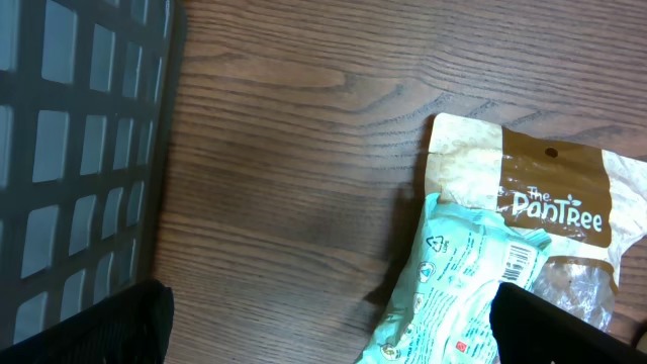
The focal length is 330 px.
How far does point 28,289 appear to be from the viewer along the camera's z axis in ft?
0.400

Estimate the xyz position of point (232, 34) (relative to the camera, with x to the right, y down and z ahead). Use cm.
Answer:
(-6.4, -10.3, 22.8)

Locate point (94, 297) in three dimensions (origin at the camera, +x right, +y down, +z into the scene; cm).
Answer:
(-11.9, 5.9, 16.8)

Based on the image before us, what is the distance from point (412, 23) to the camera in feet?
0.716

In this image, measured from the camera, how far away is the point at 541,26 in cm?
21.2

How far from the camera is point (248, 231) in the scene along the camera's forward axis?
243 mm

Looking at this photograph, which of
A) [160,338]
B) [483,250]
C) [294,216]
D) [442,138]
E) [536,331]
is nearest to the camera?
[536,331]

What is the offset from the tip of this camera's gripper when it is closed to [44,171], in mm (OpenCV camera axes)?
(-100, -38, 23)

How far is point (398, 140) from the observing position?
0.746ft

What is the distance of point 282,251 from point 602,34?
258 mm

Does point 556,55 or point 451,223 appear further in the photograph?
point 556,55

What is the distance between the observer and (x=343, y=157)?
9.12 inches

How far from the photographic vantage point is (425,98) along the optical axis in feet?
0.731

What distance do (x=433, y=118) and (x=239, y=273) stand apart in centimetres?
18.0

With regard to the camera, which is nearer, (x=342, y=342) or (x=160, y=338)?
(x=160, y=338)

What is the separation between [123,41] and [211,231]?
0.139 metres

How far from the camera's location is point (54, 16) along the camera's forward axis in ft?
0.357

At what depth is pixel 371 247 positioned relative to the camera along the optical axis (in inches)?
9.35

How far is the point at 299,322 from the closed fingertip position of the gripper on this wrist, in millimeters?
170

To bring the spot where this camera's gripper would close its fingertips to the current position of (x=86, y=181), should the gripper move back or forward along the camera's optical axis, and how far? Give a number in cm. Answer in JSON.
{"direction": "forward", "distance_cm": 4.7}

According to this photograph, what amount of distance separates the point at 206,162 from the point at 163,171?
0.107 feet

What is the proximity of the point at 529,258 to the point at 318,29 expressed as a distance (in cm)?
19.3

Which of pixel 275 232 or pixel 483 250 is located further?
pixel 275 232

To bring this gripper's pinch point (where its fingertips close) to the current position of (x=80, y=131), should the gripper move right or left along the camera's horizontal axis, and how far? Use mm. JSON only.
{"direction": "left", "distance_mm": 98}

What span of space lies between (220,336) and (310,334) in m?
0.071

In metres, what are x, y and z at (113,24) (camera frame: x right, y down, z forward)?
(-0.090, -0.068, 0.139)

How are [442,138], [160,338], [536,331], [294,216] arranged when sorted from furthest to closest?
[294,216], [442,138], [160,338], [536,331]
